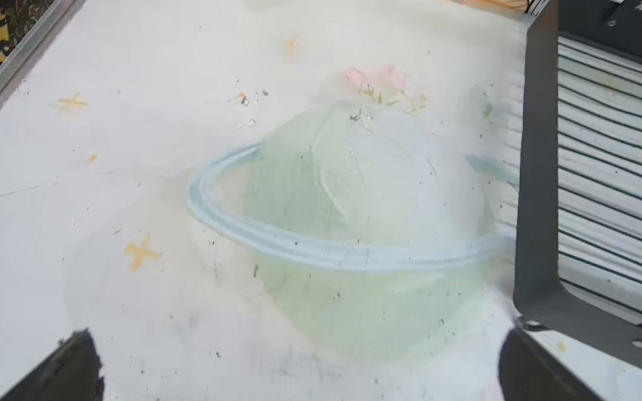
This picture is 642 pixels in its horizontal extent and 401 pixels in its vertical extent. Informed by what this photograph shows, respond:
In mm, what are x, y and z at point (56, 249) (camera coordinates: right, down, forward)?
(-179, 29, 276)

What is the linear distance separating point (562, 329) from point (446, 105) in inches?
7.28

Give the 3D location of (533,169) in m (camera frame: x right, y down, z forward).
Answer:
(0.155, -0.024, 0.309)

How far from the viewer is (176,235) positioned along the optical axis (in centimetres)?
29.3

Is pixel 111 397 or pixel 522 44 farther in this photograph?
pixel 522 44

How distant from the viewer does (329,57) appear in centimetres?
37.4

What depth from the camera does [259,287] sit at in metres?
0.290

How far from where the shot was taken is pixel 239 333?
27.8cm

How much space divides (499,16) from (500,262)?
265 millimetres

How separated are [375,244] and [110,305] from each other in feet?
0.602

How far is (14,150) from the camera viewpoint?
294 millimetres

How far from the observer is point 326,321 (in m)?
0.290

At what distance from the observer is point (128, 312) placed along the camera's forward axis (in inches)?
10.68

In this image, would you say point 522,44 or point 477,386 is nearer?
point 477,386

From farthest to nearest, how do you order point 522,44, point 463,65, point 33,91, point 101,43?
point 522,44 > point 463,65 > point 101,43 > point 33,91

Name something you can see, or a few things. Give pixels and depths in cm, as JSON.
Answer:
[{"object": "planet", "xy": [357, 227], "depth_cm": 31.7}]

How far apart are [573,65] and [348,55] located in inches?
8.58

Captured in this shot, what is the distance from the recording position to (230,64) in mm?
354
